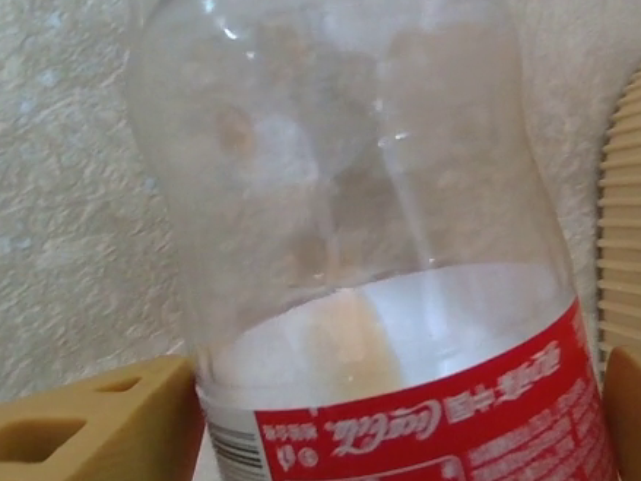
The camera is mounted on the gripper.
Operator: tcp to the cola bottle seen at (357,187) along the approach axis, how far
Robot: Roughly 0.031 m.
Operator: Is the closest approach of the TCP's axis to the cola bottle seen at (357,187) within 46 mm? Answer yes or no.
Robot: Yes.
